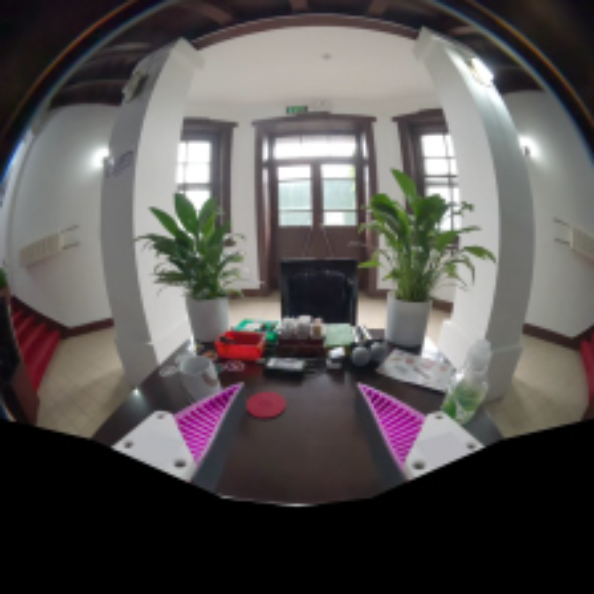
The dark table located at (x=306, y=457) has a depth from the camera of 13.2 inches.
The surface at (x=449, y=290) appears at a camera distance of 115.5 inches.
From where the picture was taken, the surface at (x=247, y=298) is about 147.9 inches away.
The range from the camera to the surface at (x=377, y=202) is 26.6 inches.
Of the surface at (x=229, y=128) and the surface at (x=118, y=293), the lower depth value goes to the surface at (x=118, y=293).
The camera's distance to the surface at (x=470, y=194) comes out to 39.9 inches.
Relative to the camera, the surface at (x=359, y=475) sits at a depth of 11.1 inches.
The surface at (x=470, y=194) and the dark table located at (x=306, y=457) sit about 60.7 inches from each other.
